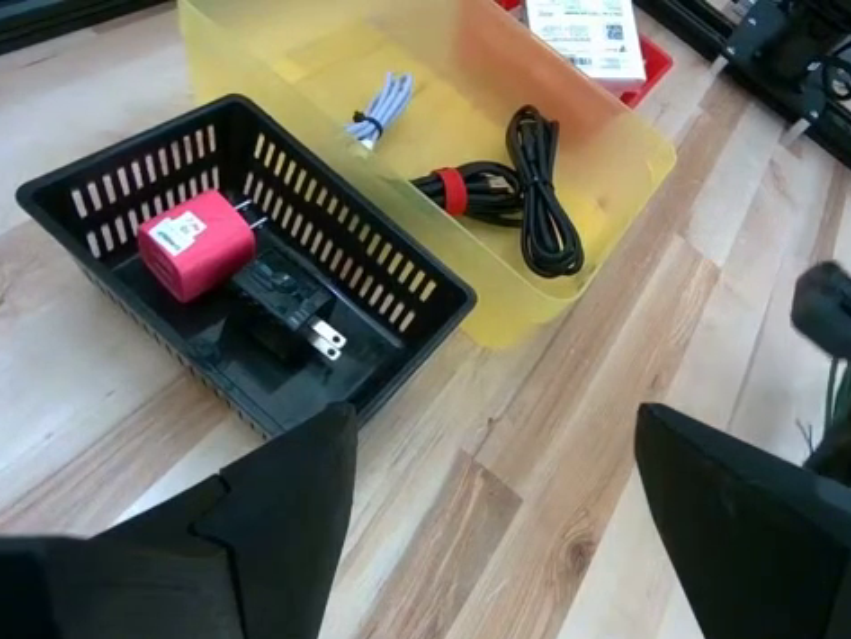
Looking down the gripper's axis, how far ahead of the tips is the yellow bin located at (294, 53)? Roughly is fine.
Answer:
33 cm
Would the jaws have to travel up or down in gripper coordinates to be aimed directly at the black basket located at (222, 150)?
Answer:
up
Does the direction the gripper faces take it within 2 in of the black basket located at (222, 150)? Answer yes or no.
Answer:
no
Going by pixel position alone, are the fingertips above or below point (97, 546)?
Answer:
above
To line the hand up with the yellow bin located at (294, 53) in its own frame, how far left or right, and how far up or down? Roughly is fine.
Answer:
left 11 cm, up 10 cm
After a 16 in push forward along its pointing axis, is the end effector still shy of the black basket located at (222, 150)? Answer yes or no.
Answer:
no
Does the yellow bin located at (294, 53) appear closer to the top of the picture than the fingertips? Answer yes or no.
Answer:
yes
